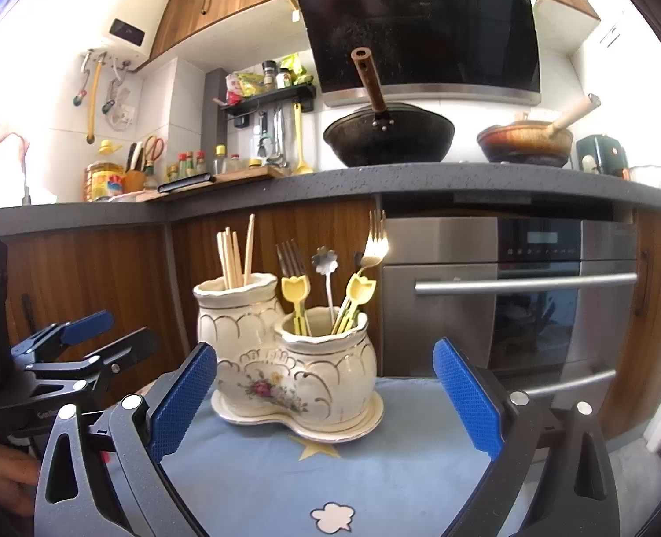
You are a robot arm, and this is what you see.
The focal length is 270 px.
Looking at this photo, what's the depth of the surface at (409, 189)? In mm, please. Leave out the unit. 386
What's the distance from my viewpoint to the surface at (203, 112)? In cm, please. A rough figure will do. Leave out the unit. 101
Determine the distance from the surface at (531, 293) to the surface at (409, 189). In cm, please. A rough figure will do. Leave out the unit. 29
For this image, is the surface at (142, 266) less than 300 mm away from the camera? no
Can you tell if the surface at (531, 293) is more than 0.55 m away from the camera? no
